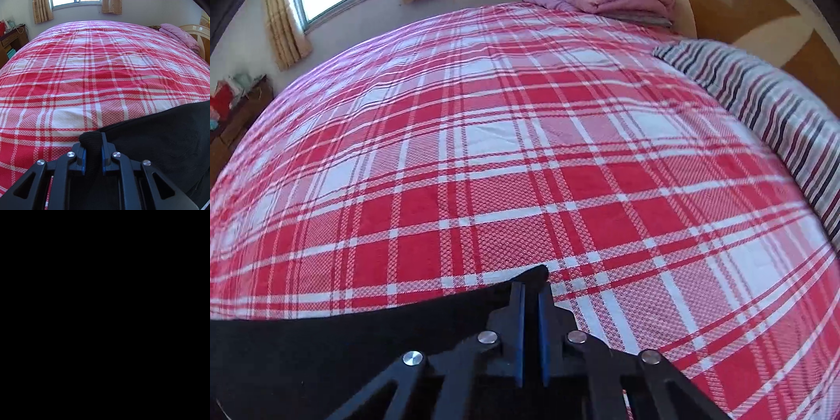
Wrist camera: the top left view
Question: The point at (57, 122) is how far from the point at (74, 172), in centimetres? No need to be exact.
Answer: Roughly 8 centimetres

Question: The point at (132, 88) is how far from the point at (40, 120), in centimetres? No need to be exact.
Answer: Roughly 16 centimetres

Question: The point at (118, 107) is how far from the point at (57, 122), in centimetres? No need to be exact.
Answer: Roughly 9 centimetres

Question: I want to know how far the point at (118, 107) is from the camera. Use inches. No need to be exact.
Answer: Roughly 6 inches

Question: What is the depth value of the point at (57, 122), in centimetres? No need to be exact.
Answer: Roughly 12 centimetres

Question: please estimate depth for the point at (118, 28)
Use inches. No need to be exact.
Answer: Roughly 20 inches

